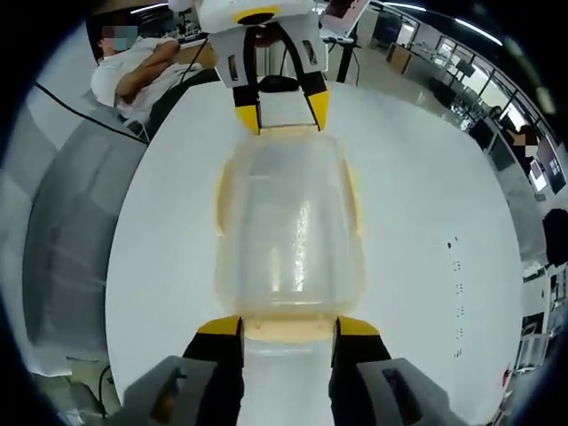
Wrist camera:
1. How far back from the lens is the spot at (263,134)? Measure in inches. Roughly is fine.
Depth: 7 inches.
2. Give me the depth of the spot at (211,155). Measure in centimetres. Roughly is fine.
Maybe 28 centimetres.
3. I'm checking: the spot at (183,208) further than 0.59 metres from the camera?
No.
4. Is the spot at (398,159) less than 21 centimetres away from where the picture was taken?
No.
